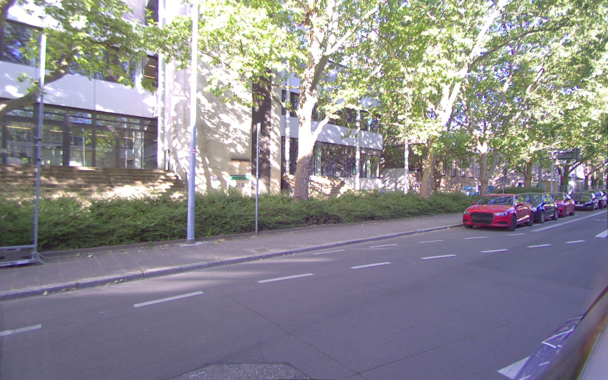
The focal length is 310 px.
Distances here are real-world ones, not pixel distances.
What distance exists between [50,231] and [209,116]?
448 inches

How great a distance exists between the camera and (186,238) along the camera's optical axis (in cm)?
807

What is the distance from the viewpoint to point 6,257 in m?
5.51

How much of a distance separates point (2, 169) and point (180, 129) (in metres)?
7.15

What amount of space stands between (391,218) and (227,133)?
9824 millimetres

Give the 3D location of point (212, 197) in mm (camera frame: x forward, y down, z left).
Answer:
(10042, 343, 2802)

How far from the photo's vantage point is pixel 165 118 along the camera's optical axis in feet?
57.5

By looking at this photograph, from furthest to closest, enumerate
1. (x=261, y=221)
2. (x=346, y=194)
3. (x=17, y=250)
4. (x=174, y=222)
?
(x=346, y=194) > (x=261, y=221) > (x=174, y=222) > (x=17, y=250)

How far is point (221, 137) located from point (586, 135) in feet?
121

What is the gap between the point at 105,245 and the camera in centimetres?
704

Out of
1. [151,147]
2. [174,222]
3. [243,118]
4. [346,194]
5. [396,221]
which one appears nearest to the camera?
[174,222]

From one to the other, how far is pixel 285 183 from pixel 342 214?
9506 mm

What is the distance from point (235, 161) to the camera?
1787cm

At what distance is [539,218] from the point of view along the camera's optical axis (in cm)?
1641

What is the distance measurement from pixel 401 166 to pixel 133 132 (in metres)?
33.7

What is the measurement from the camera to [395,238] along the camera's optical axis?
10.0 m

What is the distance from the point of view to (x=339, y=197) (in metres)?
14.1

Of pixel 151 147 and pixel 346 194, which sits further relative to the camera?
pixel 151 147

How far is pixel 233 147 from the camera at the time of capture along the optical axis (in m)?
17.8

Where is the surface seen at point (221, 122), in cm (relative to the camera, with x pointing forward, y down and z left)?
(1733, -340, 430)

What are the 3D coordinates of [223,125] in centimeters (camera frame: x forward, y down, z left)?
(1743, -326, 423)

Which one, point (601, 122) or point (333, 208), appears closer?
point (333, 208)

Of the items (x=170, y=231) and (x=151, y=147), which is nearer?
(x=170, y=231)
